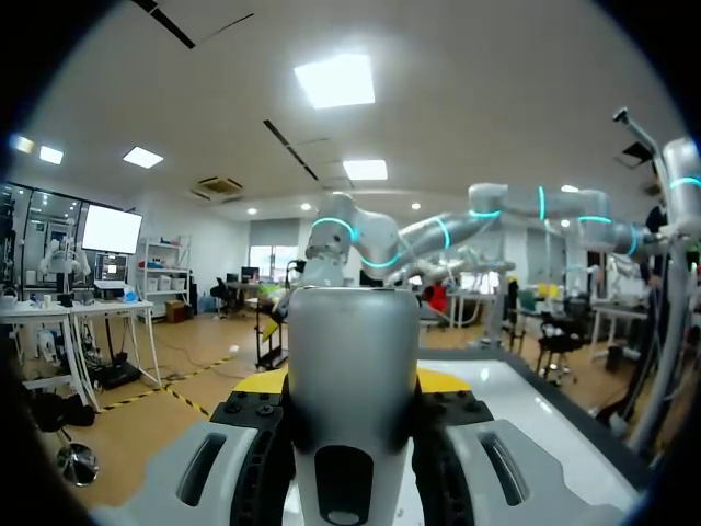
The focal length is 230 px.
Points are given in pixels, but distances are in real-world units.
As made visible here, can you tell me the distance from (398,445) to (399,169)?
3544 millimetres

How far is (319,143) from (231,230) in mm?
3854

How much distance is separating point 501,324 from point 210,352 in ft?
10.96

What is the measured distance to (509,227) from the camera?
4323 millimetres

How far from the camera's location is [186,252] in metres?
4.03

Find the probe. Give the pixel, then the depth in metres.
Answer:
[351,341], 0.071 metres

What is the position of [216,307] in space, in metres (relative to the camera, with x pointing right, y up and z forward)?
(-3.322, -0.864, 4.774)

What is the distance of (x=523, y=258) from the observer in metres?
4.25

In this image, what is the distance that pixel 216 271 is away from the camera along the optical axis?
484.6cm

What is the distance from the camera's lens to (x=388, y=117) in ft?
6.58

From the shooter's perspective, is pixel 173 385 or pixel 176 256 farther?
pixel 176 256

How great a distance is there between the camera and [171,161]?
2.36m

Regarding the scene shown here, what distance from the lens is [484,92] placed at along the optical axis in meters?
1.35

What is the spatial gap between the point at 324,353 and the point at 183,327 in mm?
4377

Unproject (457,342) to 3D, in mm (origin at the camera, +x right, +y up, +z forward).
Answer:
(1576, -1109, 3253)

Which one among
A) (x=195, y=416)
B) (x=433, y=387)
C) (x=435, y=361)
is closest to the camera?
(x=433, y=387)

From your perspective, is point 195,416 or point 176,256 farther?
point 176,256

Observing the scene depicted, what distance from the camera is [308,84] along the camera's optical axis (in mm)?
1427
